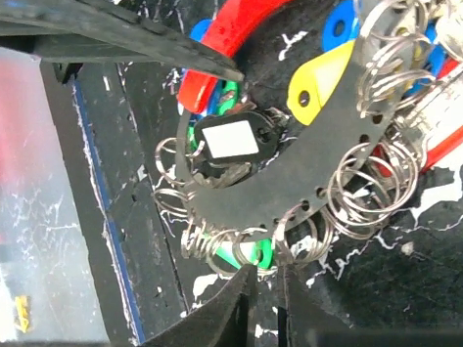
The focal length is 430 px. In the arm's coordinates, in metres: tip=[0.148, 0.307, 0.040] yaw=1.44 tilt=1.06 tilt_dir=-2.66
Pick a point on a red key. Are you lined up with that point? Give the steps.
Red key: at (256, 8)
Going straight down, the gripper lands at: (311, 263)
Error right in the image: about -0.019 m
Error up in the image: about 0.100 m
Image right, in the arm's axes = (cos(yaw), sin(yaw)) = (cos(1.44), sin(1.44)) = (0.130, 0.991)
Image up, in the arm's axes = (-sin(yaw), cos(yaw)) = (-0.991, 0.130)
Move = error right * image right + error up * image up = -0.019 * (0.130, 0.991) + 0.100 * (-0.991, 0.130) = (-0.102, -0.006) m
Target = tip + move = (0.148, 0.307) + (-0.102, -0.006) = (0.046, 0.301) m
Length of the move = sqrt((-0.102)^2 + (-0.006)^2) = 0.102 m
Lined up (within 0.02 m)? 0.102 >= 0.02, so no
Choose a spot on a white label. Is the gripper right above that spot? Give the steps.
White label: at (230, 137)
Going straight down, the gripper lands at: (311, 263)
Error right in the image: about -0.041 m
Error up in the image: about 0.052 m
Image right, in the arm's axes = (cos(yaw), sin(yaw)) = (cos(1.44), sin(1.44)) = (0.130, 0.991)
Image up, in the arm's axes = (-sin(yaw), cos(yaw)) = (-0.991, 0.130)
Move = error right * image right + error up * image up = -0.041 * (0.130, 0.991) + 0.052 * (-0.991, 0.130) = (-0.057, -0.034) m
Target = tip + move = (0.148, 0.307) + (-0.057, -0.034) = (0.091, 0.273) m
Length of the move = sqrt((-0.057)^2 + (-0.034)^2) = 0.066 m
Lined up (within 0.02 m)? 0.066 >= 0.02, so no
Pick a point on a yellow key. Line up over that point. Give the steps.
Yellow key: at (316, 76)
Going straight down, the gripper lands at: (311, 263)
Error right in the image: about 0.014 m
Error up in the image: about 0.067 m
Image right, in the arm's axes = (cos(yaw), sin(yaw)) = (cos(1.44), sin(1.44)) = (0.130, 0.991)
Image up, in the arm's axes = (-sin(yaw), cos(yaw)) = (-0.991, 0.130)
Move = error right * image right + error up * image up = 0.014 * (0.130, 0.991) + 0.067 * (-0.991, 0.130) = (-0.065, 0.023) m
Target = tip + move = (0.148, 0.307) + (-0.065, 0.023) = (0.083, 0.330) m
Length of the move = sqrt((-0.065)^2 + 0.023^2) = 0.069 m
Already lined up (within 0.02 m)? 0.069 >= 0.02, so no
